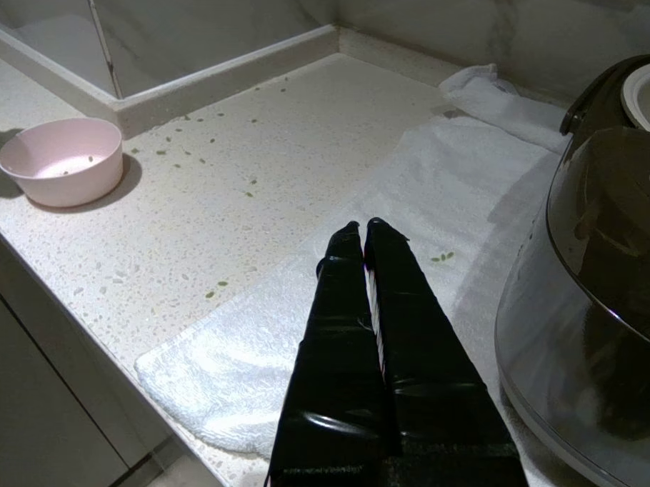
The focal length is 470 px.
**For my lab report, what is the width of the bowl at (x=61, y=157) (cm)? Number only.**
11.7

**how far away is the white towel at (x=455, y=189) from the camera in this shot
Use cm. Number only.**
51.0

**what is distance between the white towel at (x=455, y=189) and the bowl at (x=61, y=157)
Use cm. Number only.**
45.6

